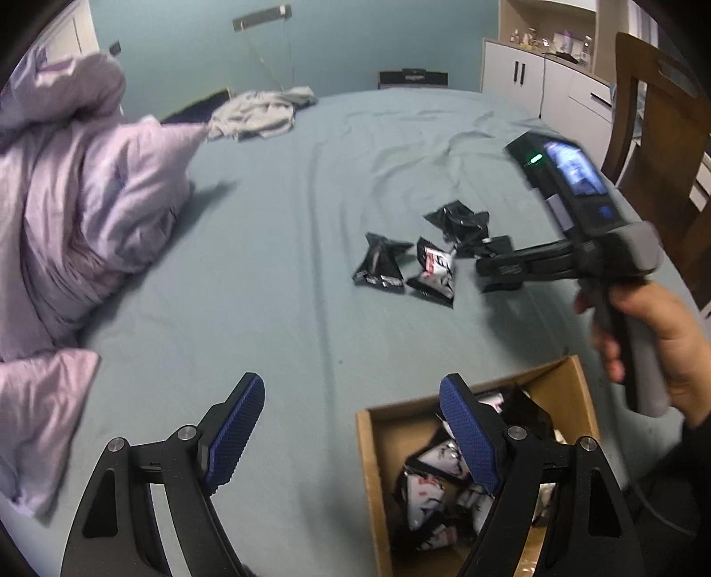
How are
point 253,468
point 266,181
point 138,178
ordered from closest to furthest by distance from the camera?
point 253,468, point 138,178, point 266,181

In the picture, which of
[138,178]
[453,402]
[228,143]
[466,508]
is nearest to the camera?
[453,402]

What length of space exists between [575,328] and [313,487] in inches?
12.77

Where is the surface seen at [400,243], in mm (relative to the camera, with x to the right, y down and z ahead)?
(50, -64, 289)

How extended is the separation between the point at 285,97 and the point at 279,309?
0.690m

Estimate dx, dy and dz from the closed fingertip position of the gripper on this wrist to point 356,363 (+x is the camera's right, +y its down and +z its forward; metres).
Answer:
(0.003, 0.022, 0.121)

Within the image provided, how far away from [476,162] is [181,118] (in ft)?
5.742

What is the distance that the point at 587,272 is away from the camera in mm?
117

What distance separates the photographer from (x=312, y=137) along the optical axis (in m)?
0.520

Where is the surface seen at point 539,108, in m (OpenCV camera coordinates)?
(0.999, -1.047, 0.933)

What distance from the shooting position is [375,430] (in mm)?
214

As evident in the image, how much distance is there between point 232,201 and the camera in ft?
1.354

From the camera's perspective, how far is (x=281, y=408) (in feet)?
0.763

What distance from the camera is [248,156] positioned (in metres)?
0.512

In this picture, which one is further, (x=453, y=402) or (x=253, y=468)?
(x=253, y=468)

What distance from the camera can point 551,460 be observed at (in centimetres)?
5.6

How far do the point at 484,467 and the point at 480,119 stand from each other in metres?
0.766

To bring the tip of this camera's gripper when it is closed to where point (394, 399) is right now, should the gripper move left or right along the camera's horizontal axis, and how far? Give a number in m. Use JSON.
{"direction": "right", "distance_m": 0.037}

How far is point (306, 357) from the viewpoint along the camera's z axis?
0.258 m

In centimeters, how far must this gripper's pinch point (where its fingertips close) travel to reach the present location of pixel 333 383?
12.0

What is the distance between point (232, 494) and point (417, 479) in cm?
16.7

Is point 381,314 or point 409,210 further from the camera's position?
point 409,210

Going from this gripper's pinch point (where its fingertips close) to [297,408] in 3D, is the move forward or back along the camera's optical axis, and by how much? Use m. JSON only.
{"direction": "forward", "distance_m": 0.101}

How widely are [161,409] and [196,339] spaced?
0.094 m

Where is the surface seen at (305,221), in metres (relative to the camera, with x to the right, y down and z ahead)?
(-0.065, -0.111, 0.360)

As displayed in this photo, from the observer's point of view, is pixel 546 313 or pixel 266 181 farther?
pixel 266 181

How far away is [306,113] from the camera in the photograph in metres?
0.633
